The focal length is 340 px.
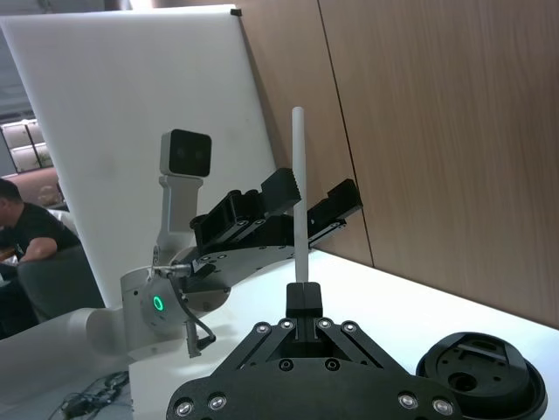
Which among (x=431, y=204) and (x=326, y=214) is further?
(x=431, y=204)

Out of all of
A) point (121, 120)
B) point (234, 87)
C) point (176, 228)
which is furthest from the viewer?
point (234, 87)

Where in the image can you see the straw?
(300, 183)

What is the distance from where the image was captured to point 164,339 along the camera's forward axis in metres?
0.329

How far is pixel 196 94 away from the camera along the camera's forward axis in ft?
2.837

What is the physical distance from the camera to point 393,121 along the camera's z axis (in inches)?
22.07

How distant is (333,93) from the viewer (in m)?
0.673

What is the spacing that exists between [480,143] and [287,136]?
0.518 meters

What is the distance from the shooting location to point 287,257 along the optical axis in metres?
0.248

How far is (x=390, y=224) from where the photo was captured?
2.124ft

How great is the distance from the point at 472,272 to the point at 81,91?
847mm

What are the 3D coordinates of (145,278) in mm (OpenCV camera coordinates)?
(-138, 70, 347)

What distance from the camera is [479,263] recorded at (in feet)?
1.642

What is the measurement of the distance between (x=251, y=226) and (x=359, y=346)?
0.082 m

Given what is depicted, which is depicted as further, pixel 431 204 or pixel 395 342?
pixel 431 204

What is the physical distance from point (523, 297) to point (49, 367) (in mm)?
578

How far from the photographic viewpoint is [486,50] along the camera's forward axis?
0.399 metres

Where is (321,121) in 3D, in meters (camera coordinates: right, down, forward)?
(0.087, -0.190, 0.735)

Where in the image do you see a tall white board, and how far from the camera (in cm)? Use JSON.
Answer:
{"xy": [131, 105], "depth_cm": 79.9}
